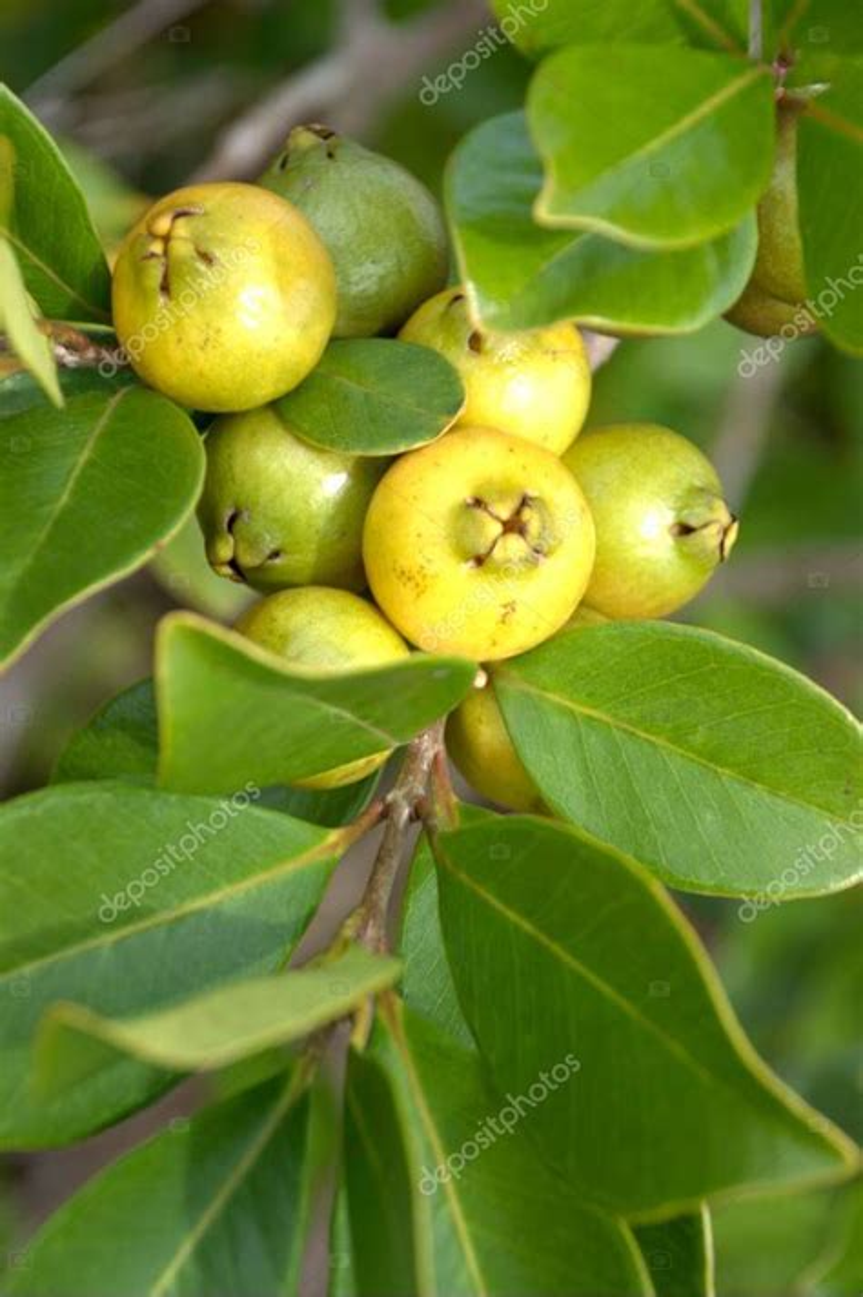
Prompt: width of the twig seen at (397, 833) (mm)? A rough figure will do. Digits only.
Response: 3

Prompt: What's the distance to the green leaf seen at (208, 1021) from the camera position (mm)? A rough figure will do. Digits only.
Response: 277

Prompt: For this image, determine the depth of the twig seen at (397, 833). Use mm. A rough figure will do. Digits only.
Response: 350

